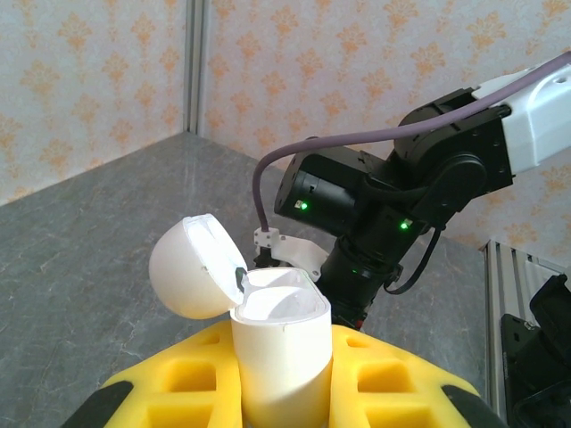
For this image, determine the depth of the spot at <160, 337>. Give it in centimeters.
39.5 cm.
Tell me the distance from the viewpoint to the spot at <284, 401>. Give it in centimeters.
6.7 cm.
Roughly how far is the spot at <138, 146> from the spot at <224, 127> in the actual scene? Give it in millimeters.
208 mm.
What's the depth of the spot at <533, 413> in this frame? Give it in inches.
15.6 in.
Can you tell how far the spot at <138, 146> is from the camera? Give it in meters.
0.770 m.
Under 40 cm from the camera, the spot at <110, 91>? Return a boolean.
False
